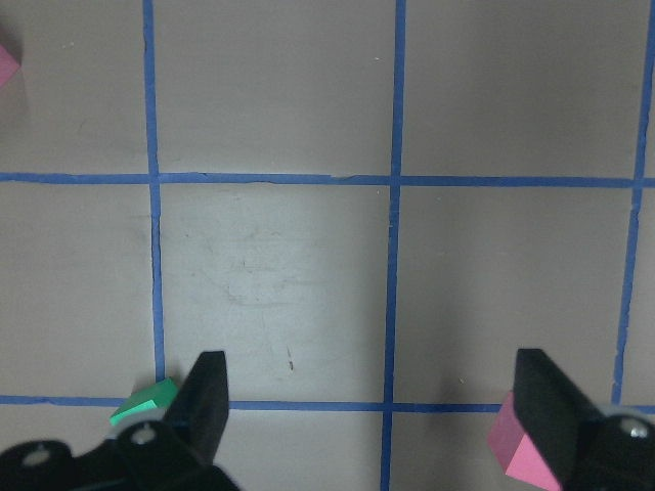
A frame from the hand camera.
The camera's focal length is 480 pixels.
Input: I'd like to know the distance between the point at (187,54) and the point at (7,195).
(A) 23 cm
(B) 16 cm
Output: A
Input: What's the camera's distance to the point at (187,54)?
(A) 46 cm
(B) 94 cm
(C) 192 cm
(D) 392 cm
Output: A
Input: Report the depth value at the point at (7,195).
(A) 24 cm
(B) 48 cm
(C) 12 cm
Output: B
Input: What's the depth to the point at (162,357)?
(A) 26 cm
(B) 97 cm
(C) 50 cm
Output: C
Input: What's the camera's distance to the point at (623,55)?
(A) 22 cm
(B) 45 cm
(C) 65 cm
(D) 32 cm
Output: B
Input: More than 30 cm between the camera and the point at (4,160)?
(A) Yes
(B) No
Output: A
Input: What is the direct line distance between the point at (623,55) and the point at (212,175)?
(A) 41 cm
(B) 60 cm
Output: A
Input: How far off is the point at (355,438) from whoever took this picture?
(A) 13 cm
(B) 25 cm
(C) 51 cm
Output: C
